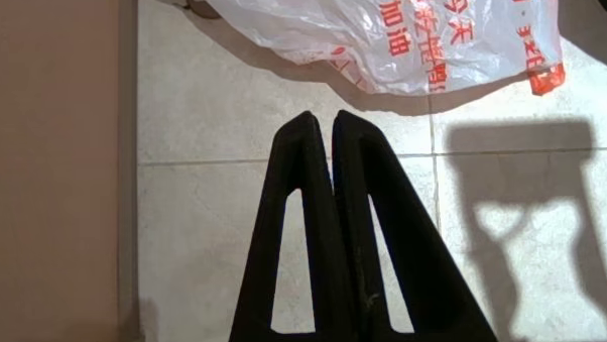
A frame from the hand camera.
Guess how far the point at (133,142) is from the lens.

66.0 centimeters

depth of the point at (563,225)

67.0 centimeters

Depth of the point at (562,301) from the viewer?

65.8 centimeters

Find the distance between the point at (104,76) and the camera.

58.3 centimeters

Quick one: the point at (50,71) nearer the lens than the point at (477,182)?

yes

